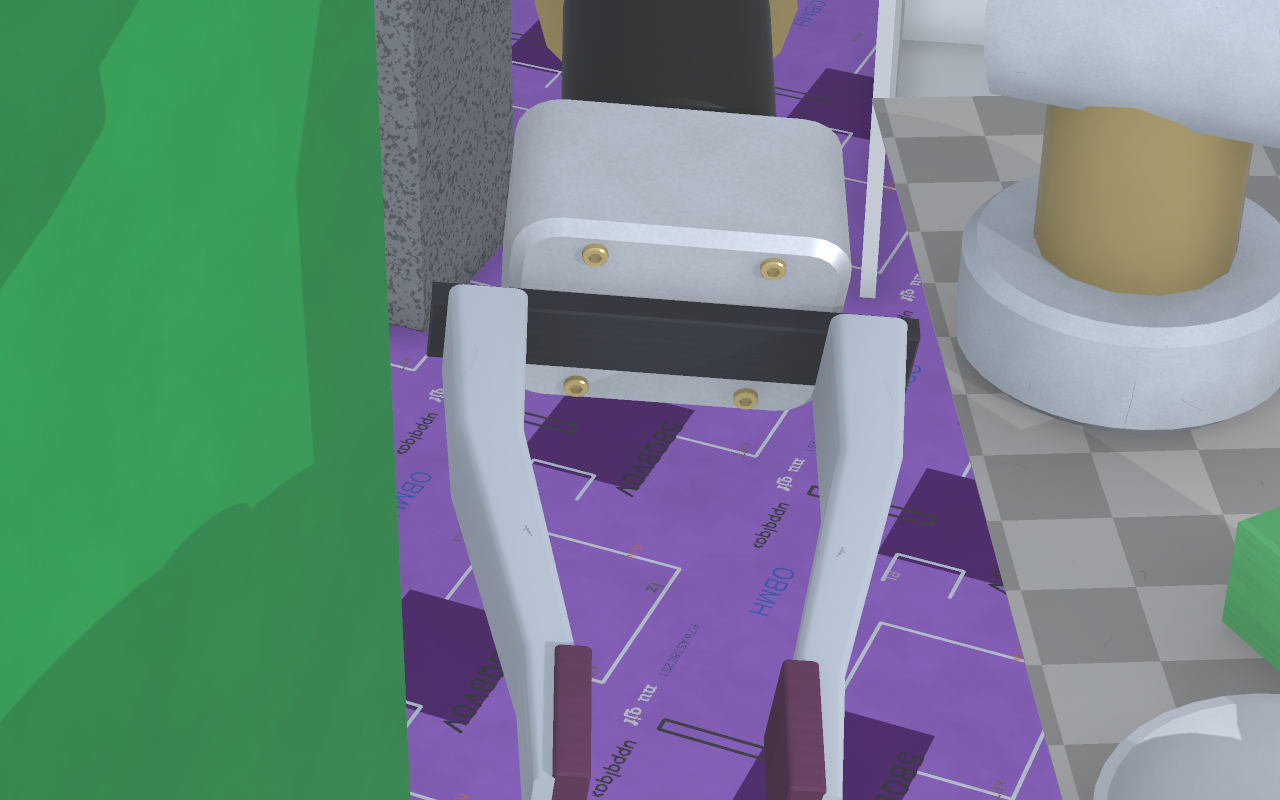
**Question:** Please tell me the depth of point (1155, 725) as seen from the camera. Give it in cm.
**Answer:** 64.0 cm.

**Question:** Estimate the camera's range to point (581, 402). Give it in cm.
**Answer:** 239.4 cm.

**Question:** At what distance from the camera does point (1151, 297) appear (cm)?
**Answer:** 77.5 cm.

**Question:** is point (337, 264) more distant from the lens than point (805, 178)
True or false?
**Answer:** True.

**Question:** What's the camera's distance to point (457, 448) (cm)?
**Answer:** 51.3 cm.

**Question:** I'd like to know the distance between point (457, 448) and point (337, 264). Give it in cm.
**Answer:** 42.3 cm.

**Question:** Say the depth of point (1238, 36). Give it in cm.
**Answer:** 71.5 cm.

